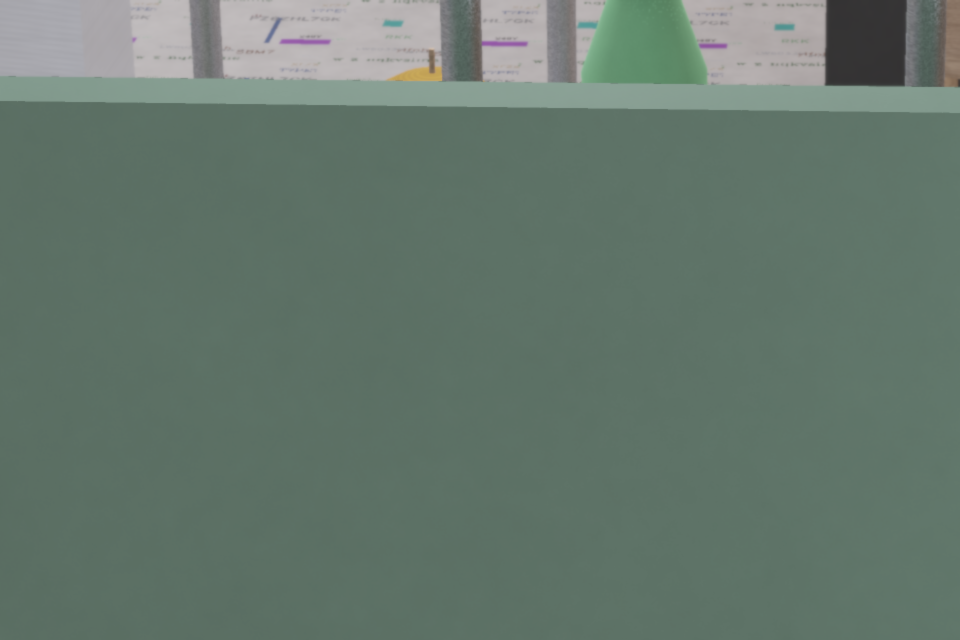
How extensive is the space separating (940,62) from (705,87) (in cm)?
29.2

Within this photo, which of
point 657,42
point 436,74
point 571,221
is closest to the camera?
point 571,221

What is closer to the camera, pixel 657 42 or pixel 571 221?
pixel 571 221

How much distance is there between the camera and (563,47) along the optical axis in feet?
5.019

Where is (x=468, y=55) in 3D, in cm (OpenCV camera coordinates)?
(-0.4, -8.3, 109.3)

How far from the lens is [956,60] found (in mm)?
3261

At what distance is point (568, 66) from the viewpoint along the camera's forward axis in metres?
1.534

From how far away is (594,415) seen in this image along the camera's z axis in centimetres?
88.8

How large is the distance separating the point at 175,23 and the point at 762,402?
4.137m

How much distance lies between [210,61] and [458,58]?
0.406m

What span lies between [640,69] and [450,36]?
0.595 feet

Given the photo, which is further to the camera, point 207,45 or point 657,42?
point 207,45

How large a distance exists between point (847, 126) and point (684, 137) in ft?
0.132

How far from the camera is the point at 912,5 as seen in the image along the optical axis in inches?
44.80

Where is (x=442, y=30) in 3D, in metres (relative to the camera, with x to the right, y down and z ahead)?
(-0.012, -0.091, 1.093)

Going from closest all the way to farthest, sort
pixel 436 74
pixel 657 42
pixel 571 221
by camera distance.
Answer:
pixel 571 221 → pixel 657 42 → pixel 436 74

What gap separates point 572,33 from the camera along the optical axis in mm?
1530

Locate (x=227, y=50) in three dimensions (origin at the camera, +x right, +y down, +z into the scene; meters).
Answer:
(-0.352, -0.376, 4.838)

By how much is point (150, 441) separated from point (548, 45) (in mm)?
658

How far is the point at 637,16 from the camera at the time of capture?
1259 millimetres

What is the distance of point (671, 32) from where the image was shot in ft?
4.139

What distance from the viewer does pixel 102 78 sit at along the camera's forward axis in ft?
2.914
